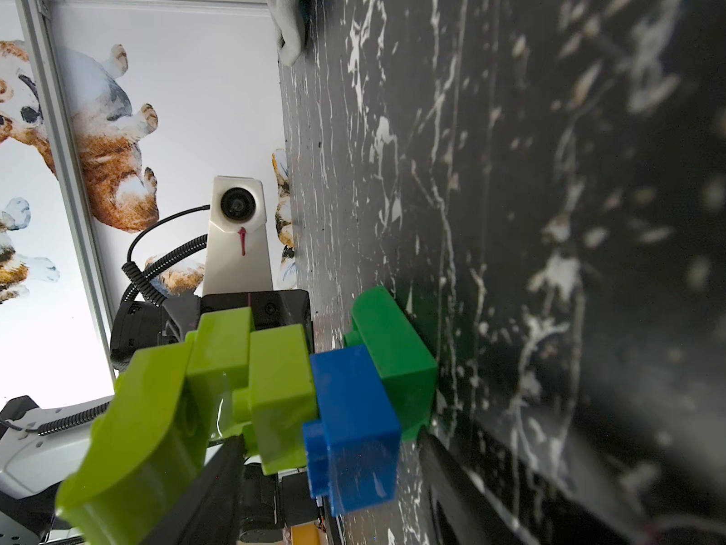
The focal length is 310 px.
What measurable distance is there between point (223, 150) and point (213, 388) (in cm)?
63.6

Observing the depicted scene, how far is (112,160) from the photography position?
1.844 feet

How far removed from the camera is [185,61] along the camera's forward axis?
0.57 metres

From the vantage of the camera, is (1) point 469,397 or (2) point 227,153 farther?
(2) point 227,153

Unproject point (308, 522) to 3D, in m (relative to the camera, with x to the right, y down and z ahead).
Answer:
(-0.078, 0.329, 0.422)

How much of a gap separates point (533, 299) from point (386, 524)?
0.548 feet

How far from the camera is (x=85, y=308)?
1.953ft

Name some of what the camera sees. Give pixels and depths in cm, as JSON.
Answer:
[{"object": "blue brick", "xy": [353, 423], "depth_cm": 8.0}]

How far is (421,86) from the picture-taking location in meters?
0.09

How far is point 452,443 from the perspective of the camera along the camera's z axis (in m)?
0.09

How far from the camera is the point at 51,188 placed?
0.54 m

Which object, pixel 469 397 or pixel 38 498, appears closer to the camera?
pixel 469 397

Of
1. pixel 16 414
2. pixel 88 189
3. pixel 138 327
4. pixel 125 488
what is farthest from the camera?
pixel 88 189

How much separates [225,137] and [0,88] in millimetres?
387

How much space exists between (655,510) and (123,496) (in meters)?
0.10

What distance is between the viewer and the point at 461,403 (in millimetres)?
88

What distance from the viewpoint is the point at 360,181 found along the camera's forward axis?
0.15m

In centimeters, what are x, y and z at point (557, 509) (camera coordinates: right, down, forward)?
(3.6, 4.1, 6.0)
